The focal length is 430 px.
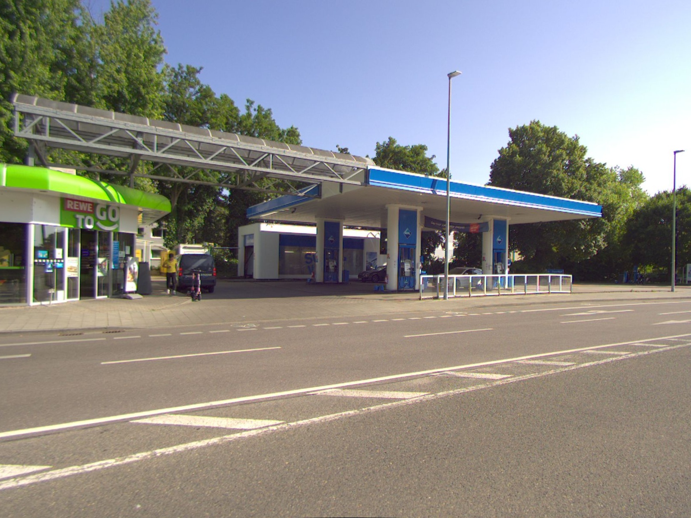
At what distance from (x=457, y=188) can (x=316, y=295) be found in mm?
8651

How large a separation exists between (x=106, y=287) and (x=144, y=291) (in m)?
1.77

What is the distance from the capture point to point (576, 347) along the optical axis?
24.9 feet

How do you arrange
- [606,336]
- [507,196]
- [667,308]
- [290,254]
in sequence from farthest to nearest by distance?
1. [290,254]
2. [507,196]
3. [667,308]
4. [606,336]

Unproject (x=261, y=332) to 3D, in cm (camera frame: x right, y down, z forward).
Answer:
(-189, 159, 956)

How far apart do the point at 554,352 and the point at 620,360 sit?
96 cm

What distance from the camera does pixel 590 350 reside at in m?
7.39

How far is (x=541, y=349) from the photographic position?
751 centimetres

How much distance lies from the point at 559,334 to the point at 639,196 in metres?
64.6

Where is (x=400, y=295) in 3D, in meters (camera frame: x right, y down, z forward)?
(2.48, 1.61, 19.24)

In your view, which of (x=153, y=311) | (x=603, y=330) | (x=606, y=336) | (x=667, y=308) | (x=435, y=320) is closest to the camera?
(x=606, y=336)

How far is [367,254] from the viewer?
3964 cm

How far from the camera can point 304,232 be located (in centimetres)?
3655

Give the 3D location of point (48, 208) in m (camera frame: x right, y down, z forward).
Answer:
(-9.39, -1.53, 13.60)

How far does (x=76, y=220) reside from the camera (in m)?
14.5

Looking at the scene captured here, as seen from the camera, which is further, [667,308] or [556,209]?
[556,209]

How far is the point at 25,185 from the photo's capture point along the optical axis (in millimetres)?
12235

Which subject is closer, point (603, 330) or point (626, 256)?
point (603, 330)

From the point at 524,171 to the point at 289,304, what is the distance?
34.5 meters

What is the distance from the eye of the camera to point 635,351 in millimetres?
7246

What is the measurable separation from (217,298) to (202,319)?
437 centimetres

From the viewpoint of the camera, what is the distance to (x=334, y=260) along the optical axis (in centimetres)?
3188

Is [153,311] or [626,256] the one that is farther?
[626,256]
